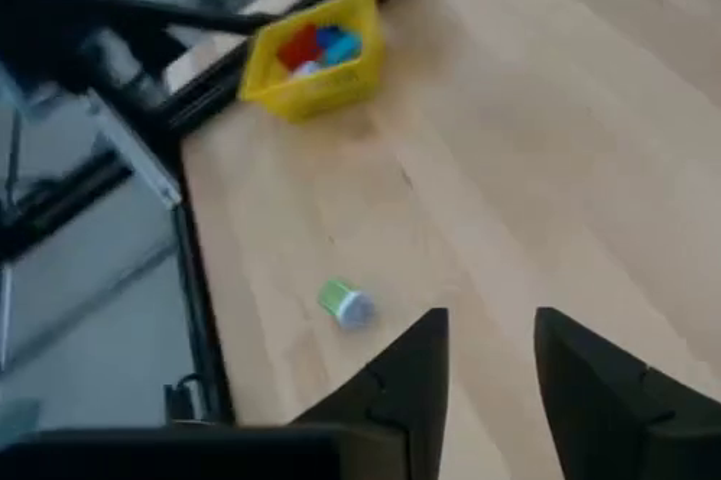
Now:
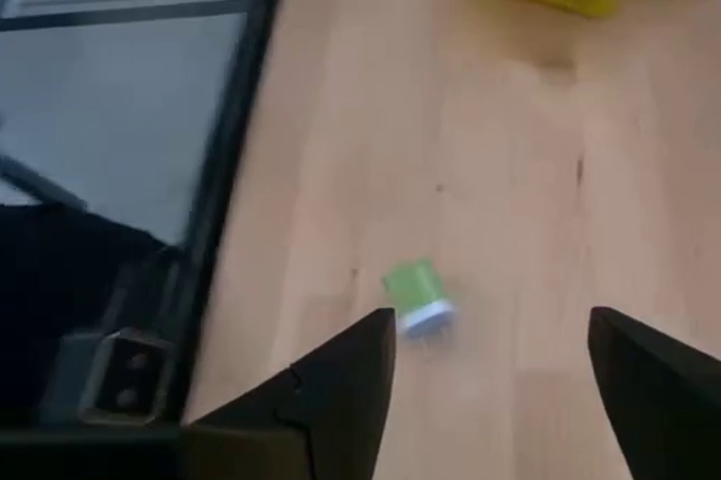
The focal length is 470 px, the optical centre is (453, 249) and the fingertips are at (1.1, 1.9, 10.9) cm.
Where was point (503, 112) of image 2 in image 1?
[347, 175]
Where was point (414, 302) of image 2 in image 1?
[338, 300]
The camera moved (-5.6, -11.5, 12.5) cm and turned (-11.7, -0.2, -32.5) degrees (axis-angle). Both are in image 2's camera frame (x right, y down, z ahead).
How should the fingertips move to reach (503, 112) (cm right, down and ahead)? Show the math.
Same point in image 1: (347, 175)
Lens distortion: small
Without the rotation = (347, 175) rotated by (11.7, 0.2, 32.5) degrees = (429, 28)
Disparity in y = 28 - 112 = -84 px
Pixels from centre = 28 - 249 = -221 px
Depth = (focal length * move down - pixels from centre * move ahead) / disparity = (470 * (-11.5) - (-221) * 12.5) / (-84) = (-5405 - (-2762.5)) / (-84) = -2642.5 / (-84) = 31.5 cm
Right of the camera = (x - centre x) * depth / focal length = (503 - 453) * 31.5 / 470 = 3.4 cm
Down from the camera = (y - centre y) * depth / focal length = (112 - 249) * 31.5 / 470 = -9.2 cm
Offset = (right, down, depth) - fingertips = (3.4, -9.2, 31.5) - (1.1, 1.9, 10.9) = (2.3, -11.1, 20.6) cm
Is that point where the fingertips would close? no
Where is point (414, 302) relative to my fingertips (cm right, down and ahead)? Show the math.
Same point in image 1: (338, 300)
Lens distortion: small
Without the rotation = (338, 300) rotated by (11.7, 0.2, 32.5) degrees = (356, 138)
Disparity in y = 138 - 302 = -164 px
Pixels from centre = 138 - 249 = -111 px
Depth = (focal length * move down - pixels from centre * move ahead) / disparity = (470 * (-11.5) - (-111) * 12.5) / (-164) = (-5405 - (-1387.5)) / (-164) = -4017.5 / (-164) = 24.5 cm
Right of the camera = (x - centre x) * depth / focal length = (414 - 453) * 24.5 / 470 = -2.0 cm
Down from the camera = (y - centre y) * depth / focal length = (302 - 249) * 24.5 / 470 = 2.8 cm
Offset = (right, down, depth) - fingertips = (-2.0, 2.8, 24.5) - (1.1, 1.9, 10.9) = (-3.1, 0.9, 13.6) cm
Is that point where the fingertips would close? no
